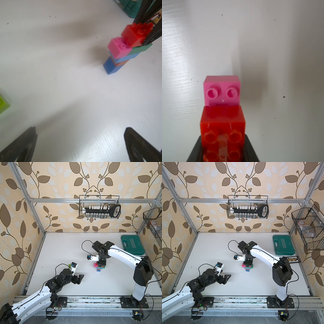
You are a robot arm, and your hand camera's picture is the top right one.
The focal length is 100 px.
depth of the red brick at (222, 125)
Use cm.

7.2 cm.

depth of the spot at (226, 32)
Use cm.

16.0 cm.

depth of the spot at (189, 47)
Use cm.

15.3 cm.

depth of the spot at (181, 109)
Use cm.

18.6 cm.

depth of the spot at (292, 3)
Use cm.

17.1 cm.

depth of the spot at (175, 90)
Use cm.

17.0 cm.

